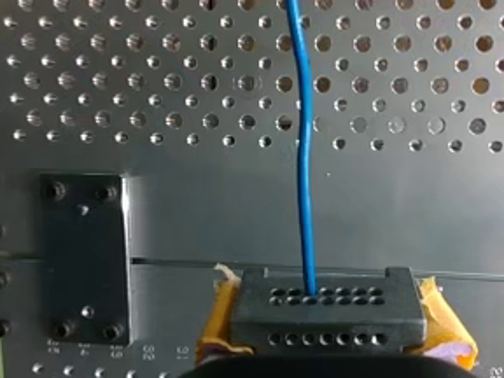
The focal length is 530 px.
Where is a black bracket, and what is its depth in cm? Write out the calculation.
Position in the image: (84, 212)
Edge pixels: (82, 176), (88, 342)
Span in pixels = √((88 - 82)² + (342 - 176)²) = 166 px
Physical span ≈ 9.7 cm
Depth = focal length × physical span / span in pixels = 530 × 9.7 / 166 = 31.0 cm
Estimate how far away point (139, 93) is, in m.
0.284
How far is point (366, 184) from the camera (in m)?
0.281
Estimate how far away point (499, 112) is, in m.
0.268
